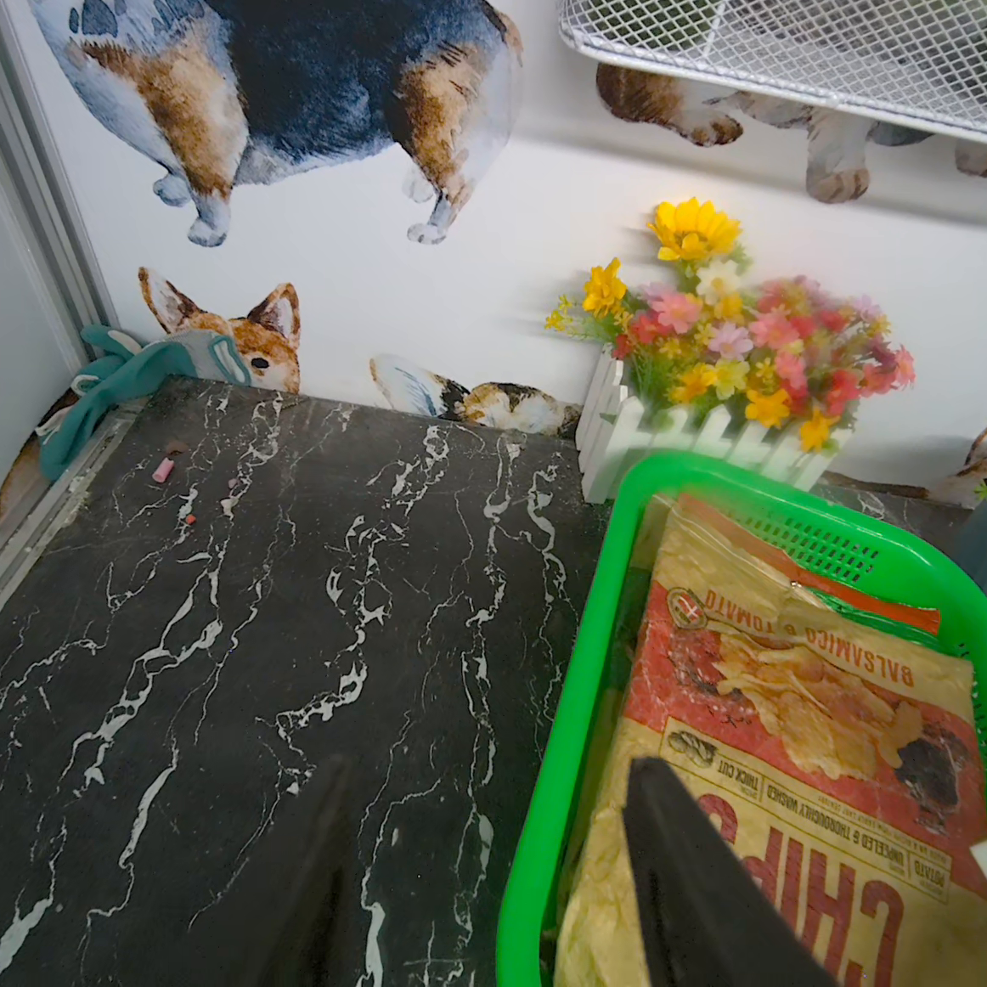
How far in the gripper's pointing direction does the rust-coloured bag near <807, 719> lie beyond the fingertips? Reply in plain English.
Depth-wise, along the approach, the rust-coloured bag lies in front of the fingers by 16.6 cm.
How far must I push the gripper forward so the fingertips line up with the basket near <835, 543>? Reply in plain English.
The forward distance from the fingertips along the gripper's pointing direction to the basket near <835, 543> is 30.1 cm.
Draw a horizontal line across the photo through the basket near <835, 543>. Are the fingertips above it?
No.
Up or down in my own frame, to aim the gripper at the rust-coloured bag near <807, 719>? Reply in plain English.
To aim directly at the rust-coloured bag near <807, 719>, the end effector must shift, in its own frame, down.
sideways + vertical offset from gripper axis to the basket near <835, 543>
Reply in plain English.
In the tool frame, pointing the fingers straight at the basket near <835, 543> calls for a shift of 25.8 cm to the right and 15.8 cm down.
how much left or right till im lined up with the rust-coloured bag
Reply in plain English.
The lateral offset of the rust-coloured bag from the gripper fingertips is 17.7 cm to the right.
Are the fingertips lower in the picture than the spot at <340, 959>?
No.
